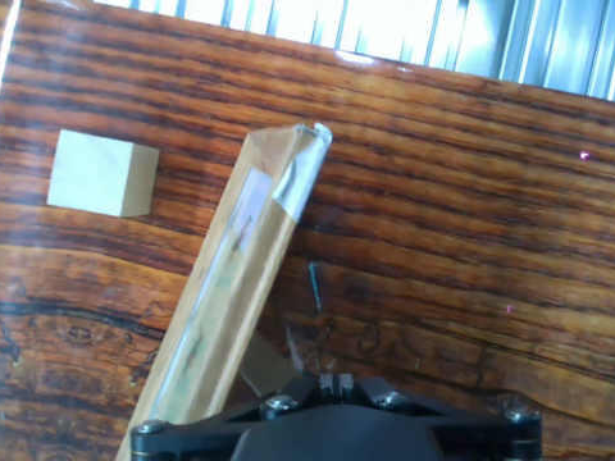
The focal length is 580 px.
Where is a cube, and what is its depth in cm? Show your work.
Pixel: (103, 178)
Edge pixels: (96, 212), (110, 139)
Apparent span = √((110 - 96)² + (212 - 139)²) = 74 px
Physical span ≈ 5.7 cm
Depth = focal length × physical span / apparent span = 580 × 5.7 / 74 = 44.7 cm
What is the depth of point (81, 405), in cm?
51.4
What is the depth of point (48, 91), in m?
0.501
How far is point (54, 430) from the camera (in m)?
0.515
